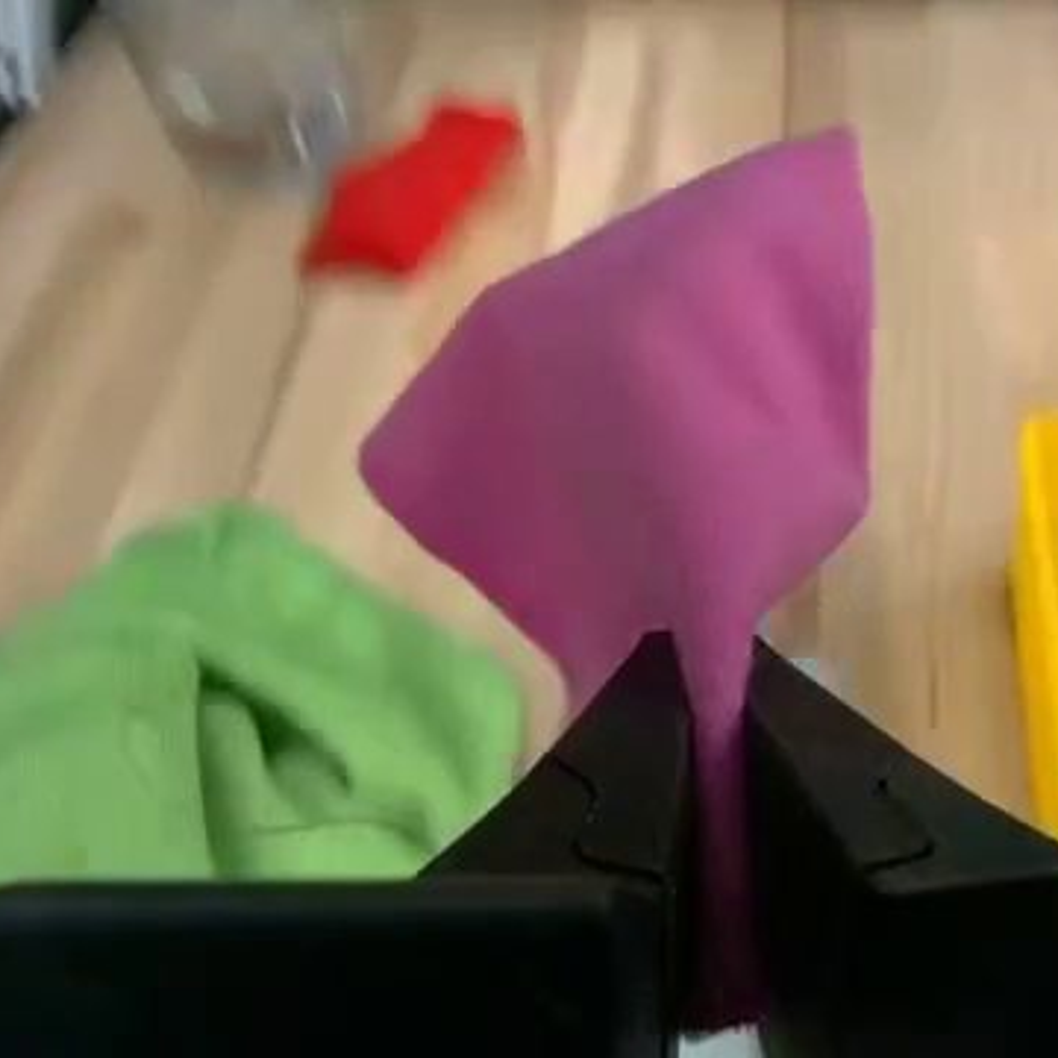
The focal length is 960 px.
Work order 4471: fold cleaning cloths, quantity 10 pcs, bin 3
Let me know the depth of the magenta cloth at column 645, row 442. (in meters) No need to be exact. Format: JSON -> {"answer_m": 0.11}
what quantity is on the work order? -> 10 pcs
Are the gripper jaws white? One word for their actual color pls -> Black
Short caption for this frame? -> Gripper holding a magenta cloth
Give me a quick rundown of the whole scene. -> A gripper is holding a magenta cloth over a light wood surface. A crumpled green cloth sits at the lower left, with a smaller red item and a blurry clear object toward the upper left. Part of something yellow shows at the right edge.
How long would a straight line from the magenta cloth at column 645, row 442 to the wooden table at column 924, row 204 be (meters)? No need to be exact. Format: JSON -> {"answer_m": 0.34}
